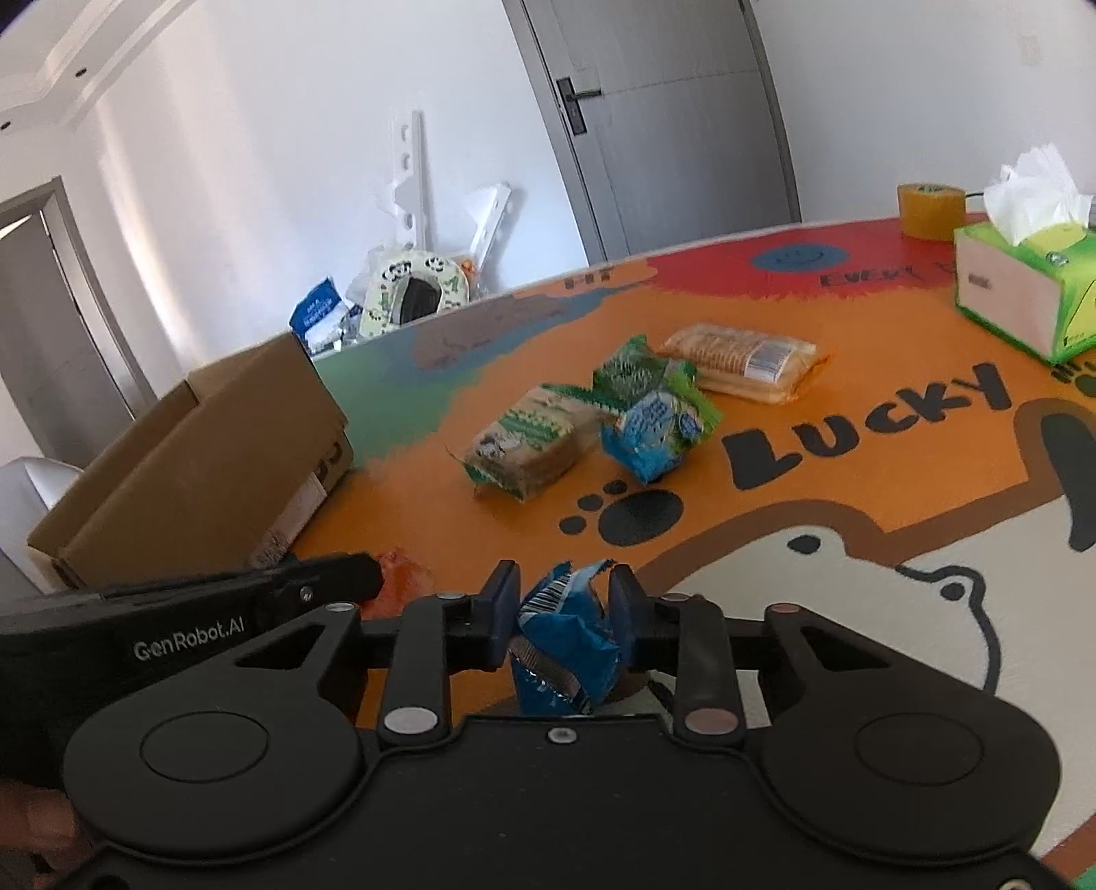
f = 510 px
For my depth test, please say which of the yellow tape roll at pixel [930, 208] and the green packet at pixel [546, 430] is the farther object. The yellow tape roll is more distant.
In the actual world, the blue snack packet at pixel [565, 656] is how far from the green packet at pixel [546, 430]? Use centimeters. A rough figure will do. approx 15 centimetres
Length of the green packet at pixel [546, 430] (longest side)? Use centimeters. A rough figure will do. It measures roughly 7 centimetres.
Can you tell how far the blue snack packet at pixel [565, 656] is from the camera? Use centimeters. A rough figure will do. Its depth is about 11 centimetres.
